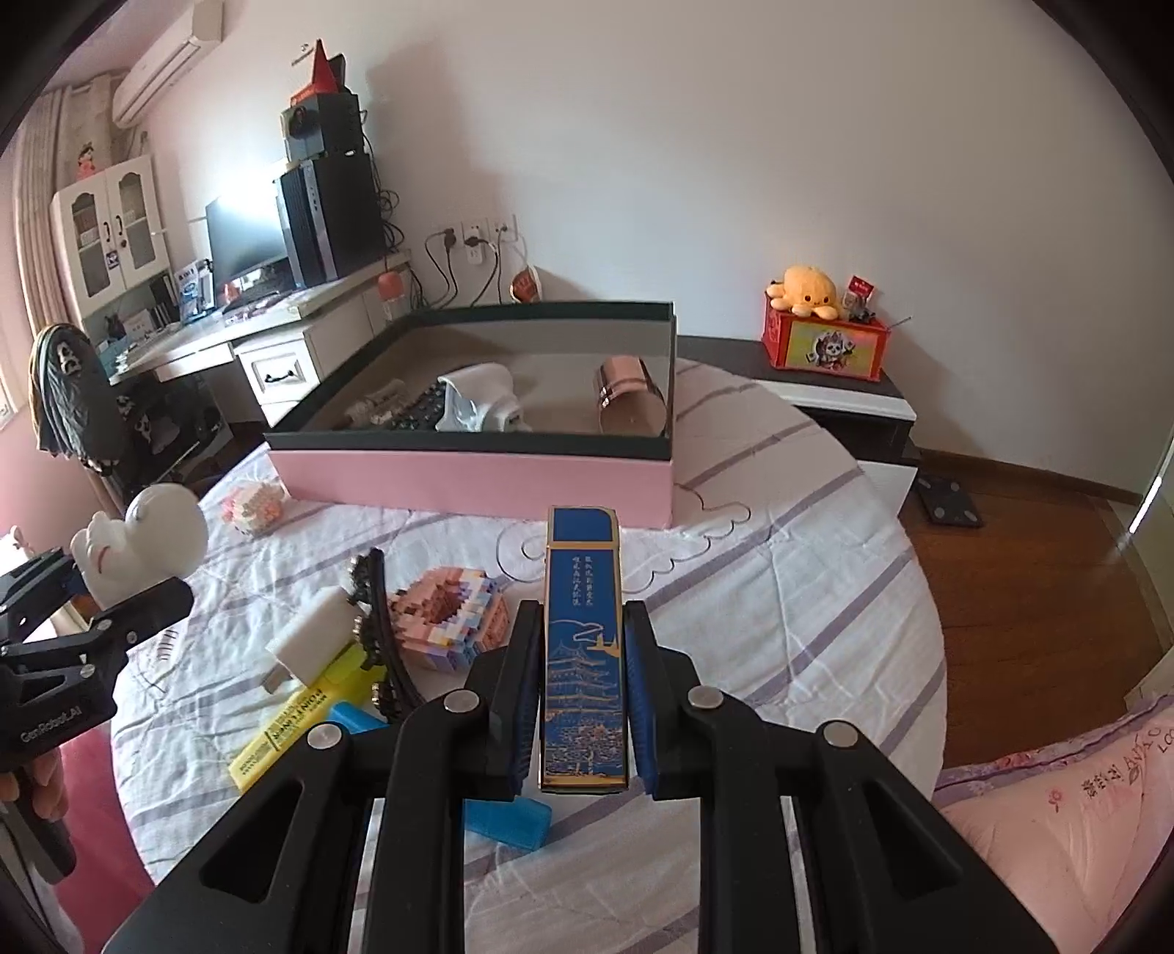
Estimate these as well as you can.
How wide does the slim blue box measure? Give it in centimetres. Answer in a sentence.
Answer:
The width across the slim blue box works out to 1.8 centimetres.
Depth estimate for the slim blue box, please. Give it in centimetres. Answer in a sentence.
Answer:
Seen from the camera, the slim blue box lies at a depth of 9.0 centimetres.
